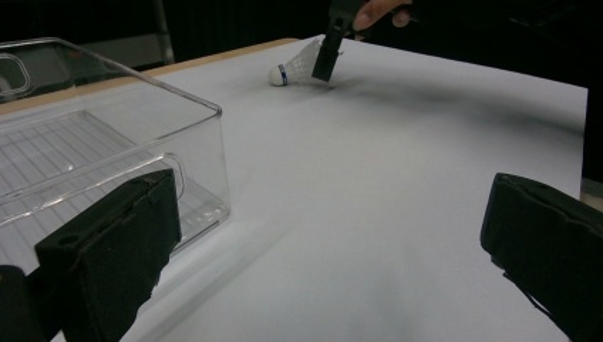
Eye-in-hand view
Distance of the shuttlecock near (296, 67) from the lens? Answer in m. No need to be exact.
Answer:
0.44 meters.
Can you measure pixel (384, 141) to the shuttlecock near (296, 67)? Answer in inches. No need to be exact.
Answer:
8 inches.
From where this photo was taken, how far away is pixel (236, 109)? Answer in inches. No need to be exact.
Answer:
14 inches.
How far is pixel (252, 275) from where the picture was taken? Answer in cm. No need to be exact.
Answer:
18 centimeters.
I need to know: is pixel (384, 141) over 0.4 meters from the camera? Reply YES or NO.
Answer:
NO.
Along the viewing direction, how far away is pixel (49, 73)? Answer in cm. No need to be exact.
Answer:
31 centimeters.
